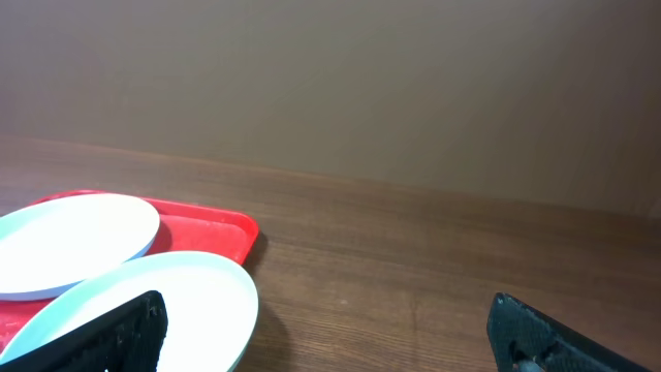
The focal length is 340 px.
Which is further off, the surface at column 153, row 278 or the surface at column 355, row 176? The surface at column 355, row 176
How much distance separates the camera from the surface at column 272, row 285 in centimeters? 35.8cm
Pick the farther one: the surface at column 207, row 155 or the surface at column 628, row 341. The surface at column 207, row 155
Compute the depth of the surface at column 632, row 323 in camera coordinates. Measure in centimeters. 35.2cm
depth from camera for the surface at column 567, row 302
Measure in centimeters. 37.3cm
